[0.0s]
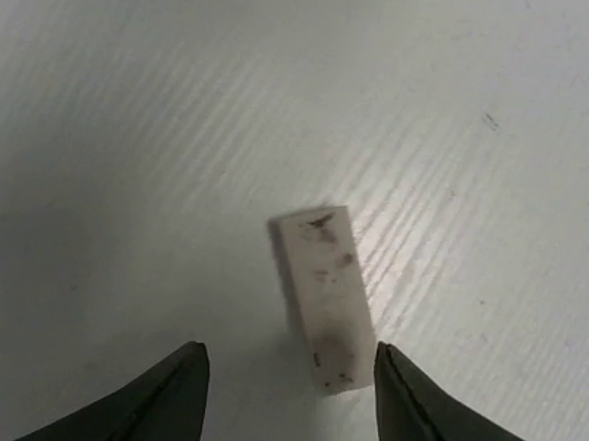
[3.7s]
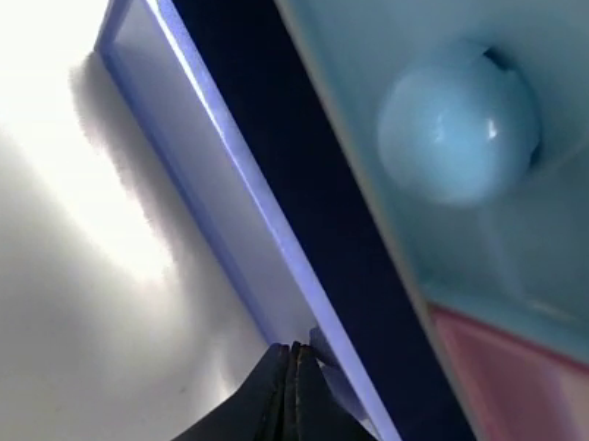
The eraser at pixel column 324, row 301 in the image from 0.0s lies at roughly 167 millimetres from the camera.
